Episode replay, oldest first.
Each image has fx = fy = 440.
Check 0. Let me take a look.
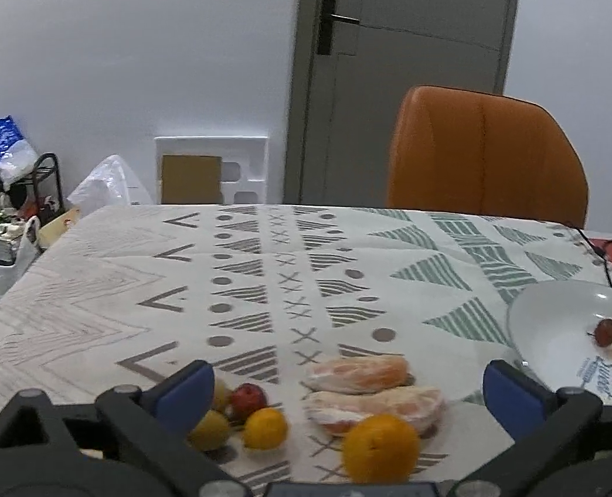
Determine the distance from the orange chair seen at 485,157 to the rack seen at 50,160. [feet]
5.4 feet.
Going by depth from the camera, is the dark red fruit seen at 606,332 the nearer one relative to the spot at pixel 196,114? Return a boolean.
True
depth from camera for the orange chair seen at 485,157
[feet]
2.7 feet.
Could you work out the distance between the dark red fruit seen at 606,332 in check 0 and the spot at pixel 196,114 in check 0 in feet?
5.2 feet.
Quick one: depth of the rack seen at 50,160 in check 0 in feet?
5.3 feet.
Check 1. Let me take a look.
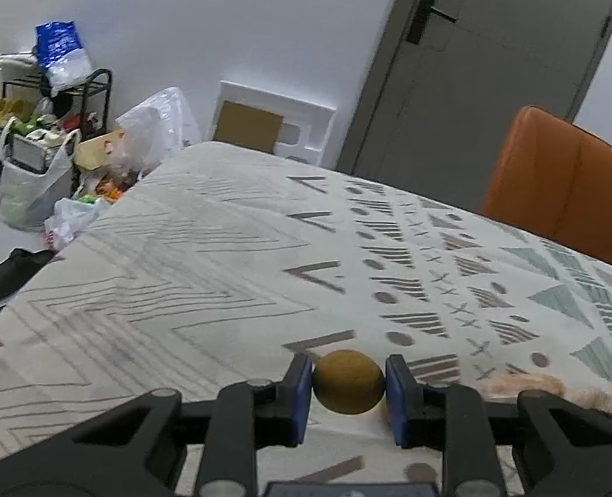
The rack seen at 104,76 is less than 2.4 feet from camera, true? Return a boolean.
False
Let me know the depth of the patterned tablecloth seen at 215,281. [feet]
0.9 feet.
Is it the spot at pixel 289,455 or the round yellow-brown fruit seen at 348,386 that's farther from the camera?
The spot at pixel 289,455.
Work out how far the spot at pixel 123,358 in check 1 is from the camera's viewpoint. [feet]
0.7 feet.
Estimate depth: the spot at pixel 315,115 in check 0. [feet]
5.4 feet.
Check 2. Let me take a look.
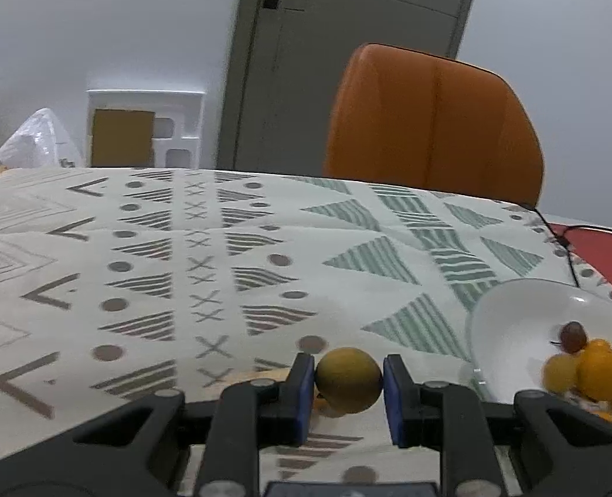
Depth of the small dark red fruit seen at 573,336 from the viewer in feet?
0.9 feet.
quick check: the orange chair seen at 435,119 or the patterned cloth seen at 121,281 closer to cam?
The patterned cloth.
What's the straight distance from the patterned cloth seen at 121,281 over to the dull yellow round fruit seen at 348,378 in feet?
0.7 feet.
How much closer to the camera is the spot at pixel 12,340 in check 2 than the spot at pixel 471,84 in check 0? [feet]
4.6 feet.
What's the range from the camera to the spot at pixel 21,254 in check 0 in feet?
4.4 feet.
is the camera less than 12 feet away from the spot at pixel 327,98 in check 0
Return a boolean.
True
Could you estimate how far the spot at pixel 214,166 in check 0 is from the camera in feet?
5.5 feet.
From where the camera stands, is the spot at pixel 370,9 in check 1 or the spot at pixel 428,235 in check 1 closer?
The spot at pixel 428,235 in check 1.
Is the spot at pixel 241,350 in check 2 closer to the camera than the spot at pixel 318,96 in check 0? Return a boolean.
True
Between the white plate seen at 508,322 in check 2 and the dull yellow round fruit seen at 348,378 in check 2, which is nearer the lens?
The dull yellow round fruit.
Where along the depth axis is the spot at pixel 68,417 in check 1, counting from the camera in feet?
0.5 feet.
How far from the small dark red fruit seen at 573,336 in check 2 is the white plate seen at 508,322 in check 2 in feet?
0.2 feet.
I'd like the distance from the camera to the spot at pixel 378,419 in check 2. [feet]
0.7 feet.
